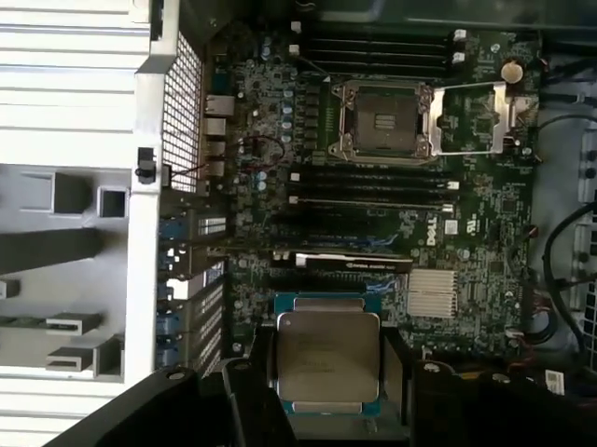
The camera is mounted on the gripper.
depth from camera for the spot at pixel [421, 107]
Measure in cm. Answer in a sentence. Answer: The camera is separated from the spot at pixel [421, 107] by 34.2 cm.
Looking at this photo, what's the depth of the finned heatsink seen at [431, 293] (cm)? Answer in a sentence. Answer: The camera is separated from the finned heatsink seen at [431, 293] by 34.6 cm.
i need the depth for the spot at pixel [257, 194]
Measure in cm. Answer in a sentence. Answer: The distance from the camera to the spot at pixel [257, 194] is 34.9 cm.
Next, the distance between the finned heatsink seen at [431, 293] and the spot at pixel [46, 21]. Measure in cm. Answer in a sentence. Answer: The finned heatsink seen at [431, 293] and the spot at pixel [46, 21] are 46.9 cm apart.
